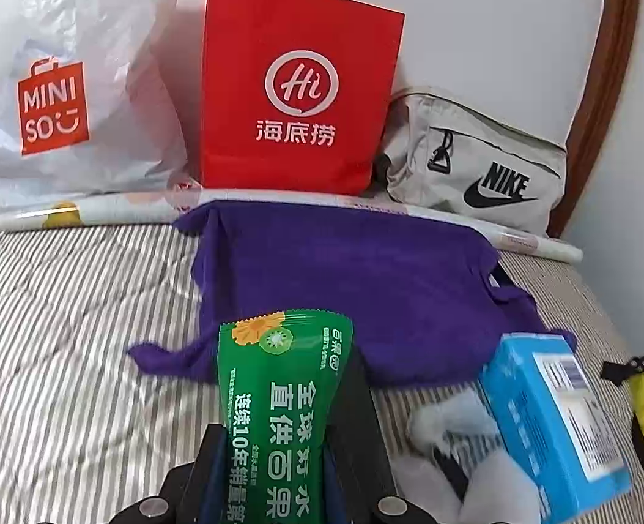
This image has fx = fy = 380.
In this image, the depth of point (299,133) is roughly 0.452 m.
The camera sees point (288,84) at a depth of 0.411 m.
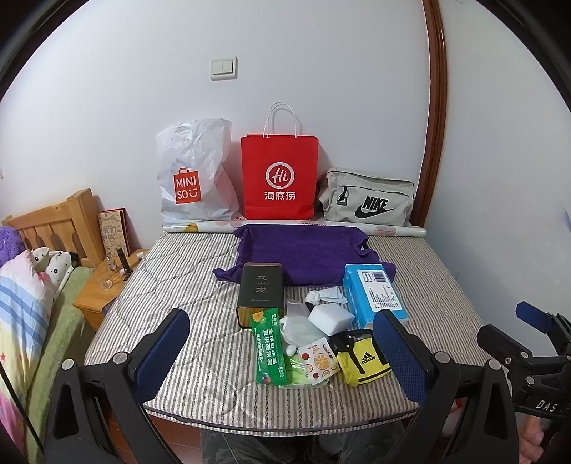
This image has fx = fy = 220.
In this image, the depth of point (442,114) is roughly 0.562 m.
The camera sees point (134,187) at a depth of 0.723 m.
